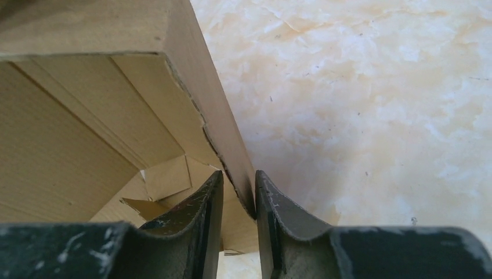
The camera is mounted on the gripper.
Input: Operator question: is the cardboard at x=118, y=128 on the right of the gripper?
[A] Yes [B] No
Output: B
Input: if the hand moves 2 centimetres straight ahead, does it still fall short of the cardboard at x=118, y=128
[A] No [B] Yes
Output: B
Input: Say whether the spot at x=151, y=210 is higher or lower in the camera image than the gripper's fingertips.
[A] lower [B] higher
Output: A
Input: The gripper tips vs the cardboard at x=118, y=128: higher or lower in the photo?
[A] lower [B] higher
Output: A
